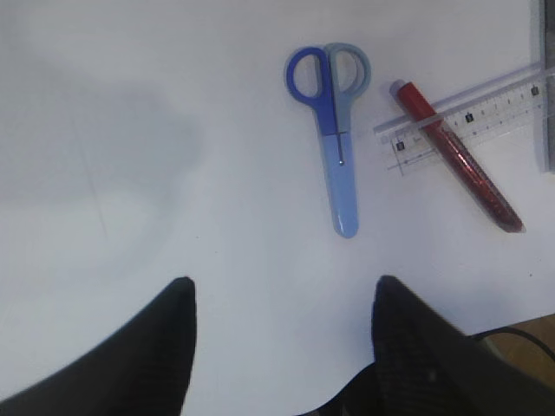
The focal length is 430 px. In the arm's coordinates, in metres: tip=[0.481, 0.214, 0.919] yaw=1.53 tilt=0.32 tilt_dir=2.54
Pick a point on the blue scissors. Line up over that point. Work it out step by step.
Blue scissors: at (334, 139)
Where the gripper would land: (240, 220)
Error right in the picture ~ 0.058 m
Error up in the picture ~ 0.050 m
Picture right, in the arm's axes = (cos(yaw), sin(yaw)) = (cos(1.53), sin(1.53)) = (0.041, 0.999)
Picture up, in the arm's axes = (-sin(yaw), cos(yaw)) = (-0.999, 0.041)
Move = error right * picture right + error up * picture up = 0.058 * (0.041, 0.999) + 0.050 * (-0.999, 0.041) = (-0.048, 0.060) m
Goal = tip + move = (0.481, 0.214) + (-0.048, 0.060) = (0.433, 0.274) m
Distance to move = sqrt((-0.048)**2 + 0.060**2) = 0.077 m
Lined up to begin with (within 0.02 m)? 0.077 >= 0.02, so no
